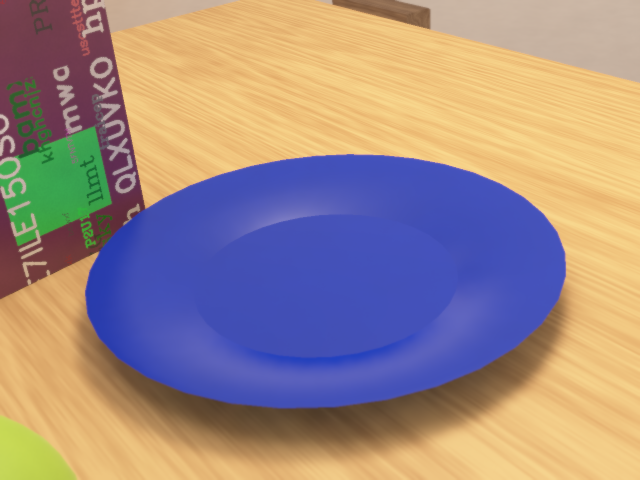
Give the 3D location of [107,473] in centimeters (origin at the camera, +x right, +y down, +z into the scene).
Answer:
(-6.8, 7.5, 27.4)

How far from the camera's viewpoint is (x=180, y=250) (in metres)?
0.38

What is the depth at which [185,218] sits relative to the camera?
1.302 feet

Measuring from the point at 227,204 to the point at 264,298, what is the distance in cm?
7.6

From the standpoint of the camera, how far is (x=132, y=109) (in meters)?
0.56

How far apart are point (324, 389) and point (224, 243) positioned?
0.13 meters

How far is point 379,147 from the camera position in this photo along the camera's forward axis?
48.1 centimetres

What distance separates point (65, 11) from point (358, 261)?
16.0cm

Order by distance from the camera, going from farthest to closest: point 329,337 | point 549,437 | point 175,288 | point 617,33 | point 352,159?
1. point 617,33
2. point 352,159
3. point 175,288
4. point 329,337
5. point 549,437

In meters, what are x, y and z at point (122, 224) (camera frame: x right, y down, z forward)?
(-0.094, -0.007, 0.406)

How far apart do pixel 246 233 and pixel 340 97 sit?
18.8 centimetres

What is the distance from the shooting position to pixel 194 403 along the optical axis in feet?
0.99

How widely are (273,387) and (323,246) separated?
110 mm

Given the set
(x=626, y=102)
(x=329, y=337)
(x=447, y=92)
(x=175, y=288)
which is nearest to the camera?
(x=329, y=337)

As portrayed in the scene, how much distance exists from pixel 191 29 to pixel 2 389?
0.47 m

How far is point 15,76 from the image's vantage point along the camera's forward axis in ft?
1.13

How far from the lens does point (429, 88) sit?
55.7 centimetres

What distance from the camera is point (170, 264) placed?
0.37 meters

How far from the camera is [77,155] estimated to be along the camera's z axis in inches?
14.83

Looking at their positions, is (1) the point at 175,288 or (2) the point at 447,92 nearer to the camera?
(1) the point at 175,288

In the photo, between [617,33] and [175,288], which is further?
[617,33]

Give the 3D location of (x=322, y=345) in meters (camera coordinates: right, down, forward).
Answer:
(0.001, 0.039, 0.318)
